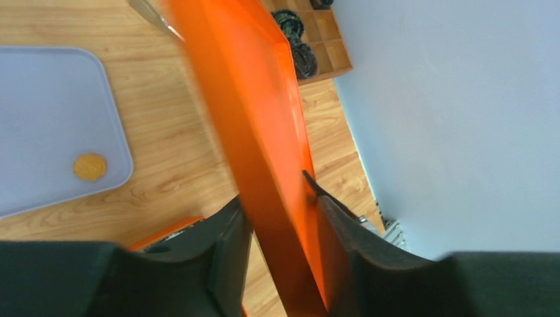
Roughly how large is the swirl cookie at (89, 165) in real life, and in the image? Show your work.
Actual size ≈ 4.0 cm
Edges: (89, 153), (89, 180)
Size in the image = 180 - 153 = 27 px
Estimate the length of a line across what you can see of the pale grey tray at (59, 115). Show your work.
Actual size ≈ 22.7 cm
Edges: (66, 47), (66, 200)
Size in the image = 200 - 47 = 153 px
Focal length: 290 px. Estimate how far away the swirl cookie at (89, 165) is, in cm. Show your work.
Distance from the camera = focal length · actual size / size in the image = 290 · 4.0 / 27 = 43.0 cm
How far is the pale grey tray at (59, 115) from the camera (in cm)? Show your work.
Distance from the camera = focal length · actual size / size in the image = 290 · 22.7 / 153 = 43.0 cm
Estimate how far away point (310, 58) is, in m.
0.680
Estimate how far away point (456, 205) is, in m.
0.760
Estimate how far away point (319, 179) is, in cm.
72.0
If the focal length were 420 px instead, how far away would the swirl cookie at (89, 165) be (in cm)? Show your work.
Distance from the camera = focal length · actual size / size in the image = 420 · 4.0 / 27 = 62.2 cm
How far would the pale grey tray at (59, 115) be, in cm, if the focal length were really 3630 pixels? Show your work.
Distance from the camera = focal length · actual size / size in the image = 3630 · 22.7 / 153 = 538.6 cm
